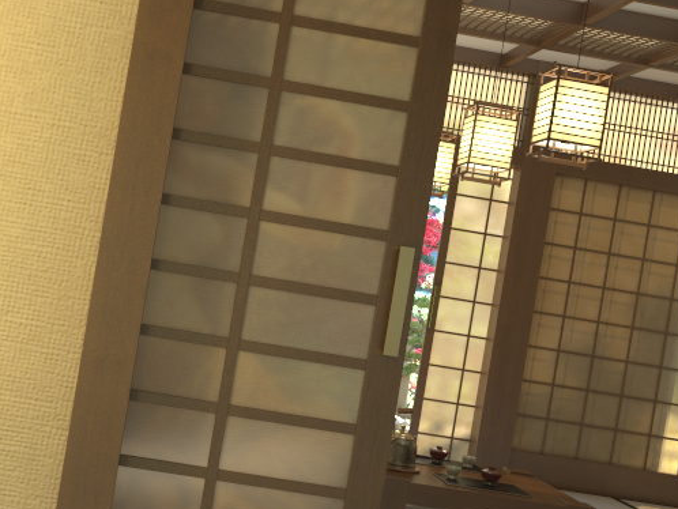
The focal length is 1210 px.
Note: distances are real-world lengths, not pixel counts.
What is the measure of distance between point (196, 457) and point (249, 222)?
0.66 m

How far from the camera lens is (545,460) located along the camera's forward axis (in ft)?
28.9

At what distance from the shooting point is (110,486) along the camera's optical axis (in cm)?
306

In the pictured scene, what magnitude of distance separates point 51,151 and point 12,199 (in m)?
0.16

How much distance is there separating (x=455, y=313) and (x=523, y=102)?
1592 mm

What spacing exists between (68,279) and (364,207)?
835 mm

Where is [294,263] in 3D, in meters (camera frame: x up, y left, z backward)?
(-0.02, 0.12, -3.32)

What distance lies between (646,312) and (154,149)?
6533mm

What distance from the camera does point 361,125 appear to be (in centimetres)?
335

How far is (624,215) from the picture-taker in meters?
8.97

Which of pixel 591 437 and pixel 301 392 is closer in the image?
pixel 301 392

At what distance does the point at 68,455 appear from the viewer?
304cm

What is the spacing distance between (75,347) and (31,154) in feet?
1.69

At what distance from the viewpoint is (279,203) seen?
331 cm

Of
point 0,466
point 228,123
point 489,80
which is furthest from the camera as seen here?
point 489,80

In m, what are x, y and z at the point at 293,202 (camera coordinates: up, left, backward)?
(0.14, 0.13, -3.32)

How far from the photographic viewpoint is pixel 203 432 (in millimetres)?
3276

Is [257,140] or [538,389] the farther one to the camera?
[538,389]

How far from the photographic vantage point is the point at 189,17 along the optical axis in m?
3.10

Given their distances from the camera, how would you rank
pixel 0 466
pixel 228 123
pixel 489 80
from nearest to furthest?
pixel 0 466
pixel 228 123
pixel 489 80

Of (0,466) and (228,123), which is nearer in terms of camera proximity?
(0,466)

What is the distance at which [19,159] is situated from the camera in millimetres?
3072

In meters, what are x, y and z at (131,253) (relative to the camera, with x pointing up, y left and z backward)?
(0.00, 0.53, -3.07)
